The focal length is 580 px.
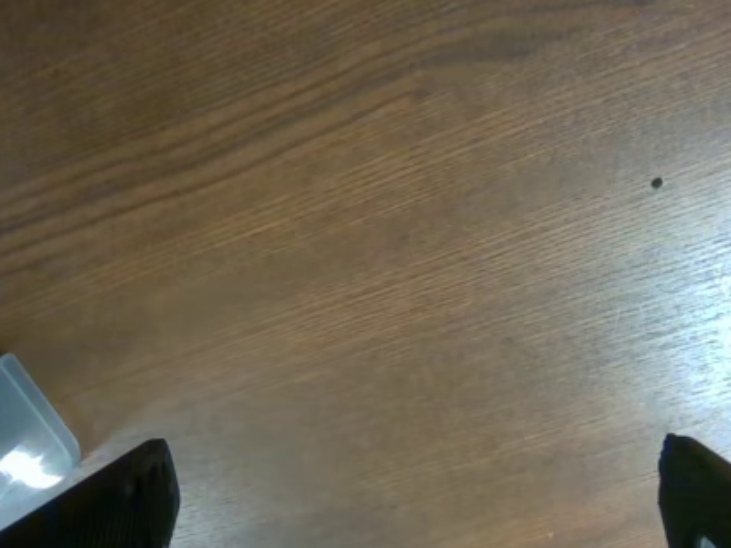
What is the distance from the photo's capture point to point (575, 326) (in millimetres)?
267

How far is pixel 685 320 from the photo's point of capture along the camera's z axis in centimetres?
26.0

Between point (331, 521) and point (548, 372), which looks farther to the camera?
point (331, 521)

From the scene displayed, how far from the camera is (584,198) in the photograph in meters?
0.246

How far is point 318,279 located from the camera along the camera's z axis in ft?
0.892

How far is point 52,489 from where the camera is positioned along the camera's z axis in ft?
1.077

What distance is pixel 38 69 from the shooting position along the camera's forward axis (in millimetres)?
251

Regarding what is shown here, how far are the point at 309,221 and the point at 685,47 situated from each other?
171 mm

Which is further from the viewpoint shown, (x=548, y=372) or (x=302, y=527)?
(x=302, y=527)

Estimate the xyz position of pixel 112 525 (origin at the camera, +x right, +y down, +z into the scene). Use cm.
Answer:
(-3.4, 3.4, 8.2)

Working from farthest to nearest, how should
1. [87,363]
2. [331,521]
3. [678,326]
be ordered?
[331,521]
[87,363]
[678,326]

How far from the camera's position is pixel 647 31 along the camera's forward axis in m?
0.220

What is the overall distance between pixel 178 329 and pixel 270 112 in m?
0.115

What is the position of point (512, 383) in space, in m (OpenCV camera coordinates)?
(0.072, 0.053, 0.281)

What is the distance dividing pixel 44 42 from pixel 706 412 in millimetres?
344

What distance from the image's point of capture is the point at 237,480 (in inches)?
12.54

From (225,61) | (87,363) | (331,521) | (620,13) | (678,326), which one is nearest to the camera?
(620,13)

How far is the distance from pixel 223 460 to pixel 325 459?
5.5cm

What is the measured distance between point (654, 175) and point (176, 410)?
0.255 meters

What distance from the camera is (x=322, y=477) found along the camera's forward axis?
31.2cm

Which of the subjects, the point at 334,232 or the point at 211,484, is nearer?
the point at 334,232

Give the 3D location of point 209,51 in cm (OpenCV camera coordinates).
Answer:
(-6.4, -9.2, 24.1)

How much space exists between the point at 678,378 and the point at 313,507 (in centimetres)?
20.0
